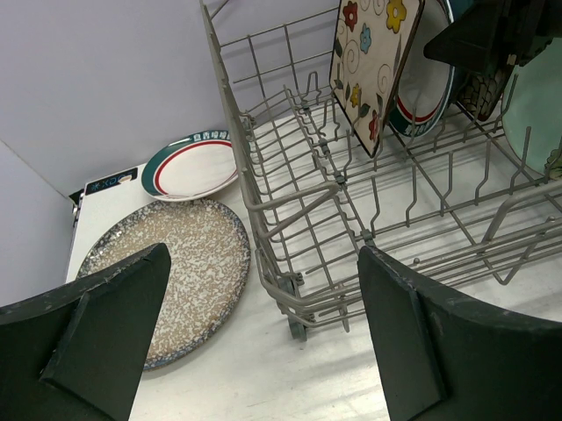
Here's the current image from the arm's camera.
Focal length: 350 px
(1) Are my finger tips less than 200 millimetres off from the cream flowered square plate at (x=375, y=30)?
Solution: no
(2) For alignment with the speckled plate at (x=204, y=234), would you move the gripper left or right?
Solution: left
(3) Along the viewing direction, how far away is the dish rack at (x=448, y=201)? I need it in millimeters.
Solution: 471
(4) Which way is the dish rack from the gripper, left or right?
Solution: right
